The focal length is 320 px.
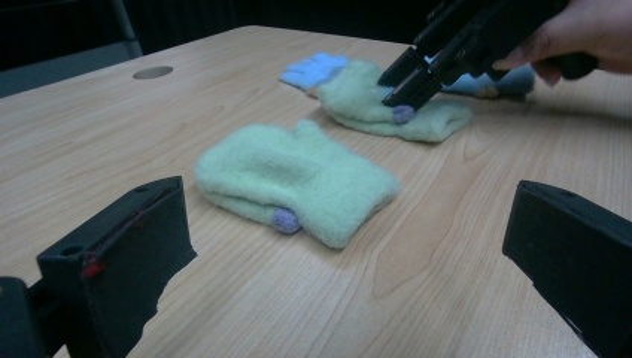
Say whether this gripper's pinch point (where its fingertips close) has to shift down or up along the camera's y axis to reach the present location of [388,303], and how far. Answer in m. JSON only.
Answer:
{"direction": "down", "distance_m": 0.047}

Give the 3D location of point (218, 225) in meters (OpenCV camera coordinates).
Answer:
(-0.056, 0.027, 0.184)

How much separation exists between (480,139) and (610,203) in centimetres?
8.7

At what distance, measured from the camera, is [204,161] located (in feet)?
0.64

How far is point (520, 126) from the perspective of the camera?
25.7cm

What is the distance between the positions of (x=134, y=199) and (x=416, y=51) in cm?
25.6

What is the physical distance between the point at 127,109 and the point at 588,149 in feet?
1.30

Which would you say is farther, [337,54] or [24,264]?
[337,54]

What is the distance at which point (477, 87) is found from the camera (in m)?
0.29

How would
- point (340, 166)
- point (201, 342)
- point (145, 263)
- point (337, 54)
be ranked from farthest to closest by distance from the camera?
point (337, 54), point (340, 166), point (201, 342), point (145, 263)

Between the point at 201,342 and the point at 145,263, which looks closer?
the point at 145,263

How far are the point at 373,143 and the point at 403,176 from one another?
4.5 centimetres

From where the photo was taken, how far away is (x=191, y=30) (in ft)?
5.00

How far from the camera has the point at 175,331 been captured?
135 mm

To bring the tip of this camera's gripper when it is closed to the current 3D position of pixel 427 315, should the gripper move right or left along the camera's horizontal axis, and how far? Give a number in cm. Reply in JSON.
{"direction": "right", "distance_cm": 3.7}

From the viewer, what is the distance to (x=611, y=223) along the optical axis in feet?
0.21

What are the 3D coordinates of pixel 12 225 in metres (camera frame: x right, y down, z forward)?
(-0.183, 0.028, 0.194)

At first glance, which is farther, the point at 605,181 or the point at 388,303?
the point at 605,181

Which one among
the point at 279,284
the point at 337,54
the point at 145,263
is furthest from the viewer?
the point at 337,54

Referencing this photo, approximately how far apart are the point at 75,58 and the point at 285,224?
1.68 metres

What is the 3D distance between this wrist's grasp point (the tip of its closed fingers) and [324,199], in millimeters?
58

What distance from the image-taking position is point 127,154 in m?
0.26

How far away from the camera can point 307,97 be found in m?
0.32

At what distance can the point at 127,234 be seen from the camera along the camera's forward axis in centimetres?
6.8

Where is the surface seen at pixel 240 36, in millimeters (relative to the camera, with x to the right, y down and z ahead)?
(-127, -240, 543)

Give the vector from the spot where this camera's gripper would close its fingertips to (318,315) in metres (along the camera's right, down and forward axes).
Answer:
(-0.009, 0.051, 0.024)

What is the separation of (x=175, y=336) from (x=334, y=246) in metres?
0.08
